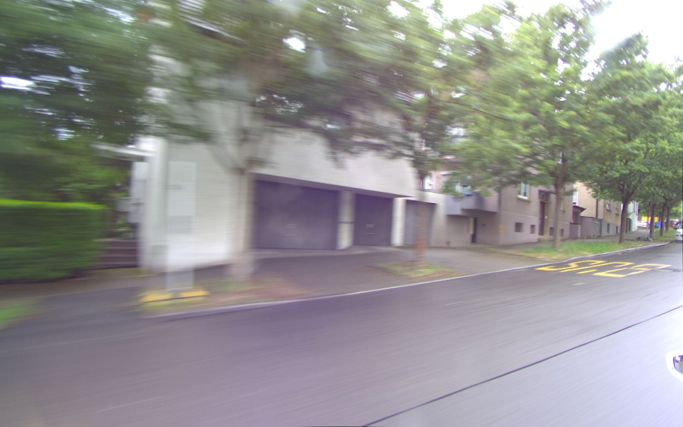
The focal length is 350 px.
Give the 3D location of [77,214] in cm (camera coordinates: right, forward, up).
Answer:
(-645, 845, 3)

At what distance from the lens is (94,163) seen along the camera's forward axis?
48.8 ft

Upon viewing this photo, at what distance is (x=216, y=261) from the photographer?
34.6 ft

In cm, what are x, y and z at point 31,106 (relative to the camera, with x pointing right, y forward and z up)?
(-502, 563, 169)

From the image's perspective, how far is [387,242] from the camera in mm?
16549

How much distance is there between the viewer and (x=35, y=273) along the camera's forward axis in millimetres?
8213

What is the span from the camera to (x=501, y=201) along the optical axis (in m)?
19.1

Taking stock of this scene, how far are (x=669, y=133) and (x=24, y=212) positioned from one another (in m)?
30.0

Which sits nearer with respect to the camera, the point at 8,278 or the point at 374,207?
the point at 8,278

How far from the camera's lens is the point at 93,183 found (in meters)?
11.6

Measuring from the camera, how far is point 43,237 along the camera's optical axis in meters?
8.13

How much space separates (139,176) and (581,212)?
34.0 metres

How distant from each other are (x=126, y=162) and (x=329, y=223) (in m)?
9.36

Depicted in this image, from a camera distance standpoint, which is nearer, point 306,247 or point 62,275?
point 62,275

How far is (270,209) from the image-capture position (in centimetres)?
1312

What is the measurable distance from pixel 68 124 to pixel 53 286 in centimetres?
386

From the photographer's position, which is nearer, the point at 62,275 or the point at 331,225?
the point at 62,275

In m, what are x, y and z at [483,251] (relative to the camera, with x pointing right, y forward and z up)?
(5.84, 14.63, -1.43)

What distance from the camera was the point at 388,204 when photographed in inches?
650

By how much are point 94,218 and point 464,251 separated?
12631mm

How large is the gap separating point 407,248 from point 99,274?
419 inches

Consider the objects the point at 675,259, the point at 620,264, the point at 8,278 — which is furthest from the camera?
the point at 675,259

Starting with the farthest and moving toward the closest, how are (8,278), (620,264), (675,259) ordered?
1. (675,259)
2. (620,264)
3. (8,278)
